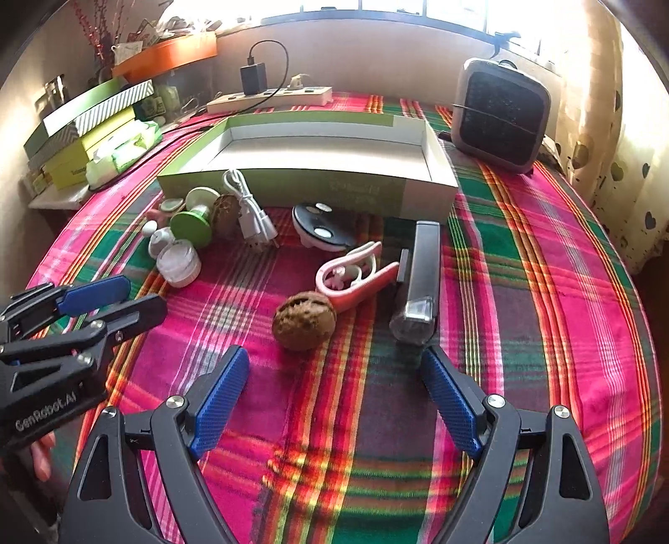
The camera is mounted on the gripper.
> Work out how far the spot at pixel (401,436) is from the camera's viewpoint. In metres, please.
It's 0.096 metres away.
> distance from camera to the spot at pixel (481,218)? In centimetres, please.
Close to 18.4 centimetres.
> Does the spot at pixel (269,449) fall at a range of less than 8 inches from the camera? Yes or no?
Yes
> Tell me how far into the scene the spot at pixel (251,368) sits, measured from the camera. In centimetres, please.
Close to 11.5 centimetres.
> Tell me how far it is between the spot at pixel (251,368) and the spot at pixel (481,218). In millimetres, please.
I get 200 millimetres.
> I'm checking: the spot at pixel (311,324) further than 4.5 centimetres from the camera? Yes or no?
Yes
